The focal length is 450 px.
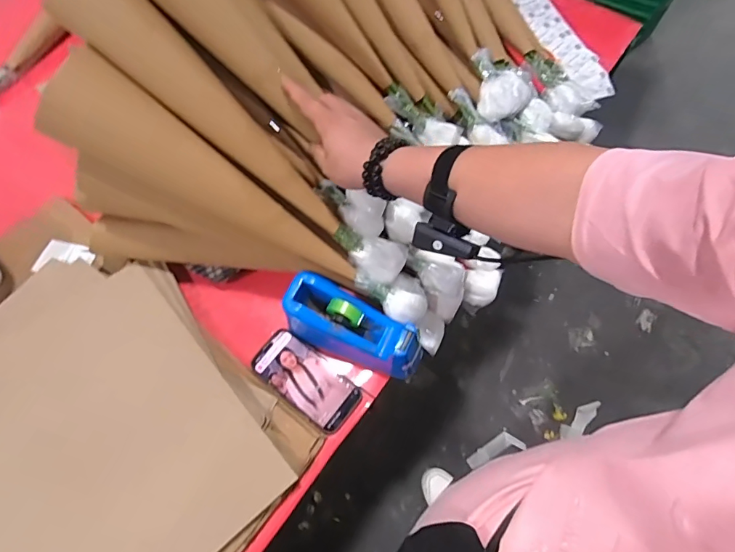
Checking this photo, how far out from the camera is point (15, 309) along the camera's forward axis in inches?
26.23

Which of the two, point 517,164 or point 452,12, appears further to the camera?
point 452,12

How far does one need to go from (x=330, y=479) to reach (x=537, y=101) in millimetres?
1124

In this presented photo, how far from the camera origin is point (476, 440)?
54.52 inches

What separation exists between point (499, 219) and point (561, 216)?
2.47 inches

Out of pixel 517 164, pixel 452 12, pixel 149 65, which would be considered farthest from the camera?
pixel 452 12

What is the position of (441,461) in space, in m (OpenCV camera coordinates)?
(0.222, 0.553, 1.355)

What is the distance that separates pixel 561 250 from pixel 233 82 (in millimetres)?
450

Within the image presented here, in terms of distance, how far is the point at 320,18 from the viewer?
0.623 metres

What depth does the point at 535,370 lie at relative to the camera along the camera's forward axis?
4.856ft

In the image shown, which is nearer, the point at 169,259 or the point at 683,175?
the point at 683,175

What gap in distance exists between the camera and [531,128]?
756 mm

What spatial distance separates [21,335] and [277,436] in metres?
0.397

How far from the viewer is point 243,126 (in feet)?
1.836

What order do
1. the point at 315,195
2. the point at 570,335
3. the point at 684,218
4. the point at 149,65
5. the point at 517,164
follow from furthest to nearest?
1. the point at 570,335
2. the point at 315,195
3. the point at 149,65
4. the point at 517,164
5. the point at 684,218

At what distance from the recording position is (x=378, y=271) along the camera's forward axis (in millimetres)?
636

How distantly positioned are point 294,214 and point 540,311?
122.5 centimetres

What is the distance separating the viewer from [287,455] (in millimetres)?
613

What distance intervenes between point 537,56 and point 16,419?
3.430ft

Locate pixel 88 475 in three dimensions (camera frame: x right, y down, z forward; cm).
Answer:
(-36.8, 26.3, 60.0)

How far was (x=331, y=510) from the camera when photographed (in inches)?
51.25

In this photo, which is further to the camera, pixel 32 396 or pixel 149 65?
pixel 32 396

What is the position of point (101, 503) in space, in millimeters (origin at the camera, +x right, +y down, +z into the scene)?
(-345, 295, 589)
